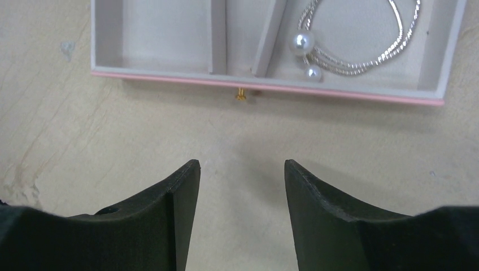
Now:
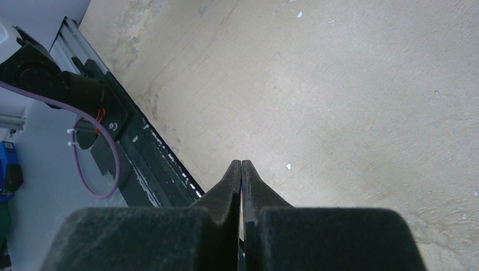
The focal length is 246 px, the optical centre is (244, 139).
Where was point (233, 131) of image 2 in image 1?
hidden
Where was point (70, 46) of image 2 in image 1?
out of view
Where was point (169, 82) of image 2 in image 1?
[49, 167]
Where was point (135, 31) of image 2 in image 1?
out of view
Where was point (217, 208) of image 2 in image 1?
on the gripper
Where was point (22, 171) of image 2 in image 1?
out of view
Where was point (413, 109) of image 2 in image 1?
[407, 197]
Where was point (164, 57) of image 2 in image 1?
[26, 126]
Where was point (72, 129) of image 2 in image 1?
out of view
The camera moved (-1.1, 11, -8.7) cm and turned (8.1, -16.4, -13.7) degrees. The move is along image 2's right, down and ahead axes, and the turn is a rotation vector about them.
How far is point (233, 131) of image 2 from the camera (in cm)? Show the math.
Same point in image 1: hidden, so can't triangulate
Depth by eye ≈ 29.3 cm
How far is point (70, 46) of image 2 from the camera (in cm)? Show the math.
Same point in image 1: out of view, so can't triangulate
Depth by eye ≈ 54.7 cm
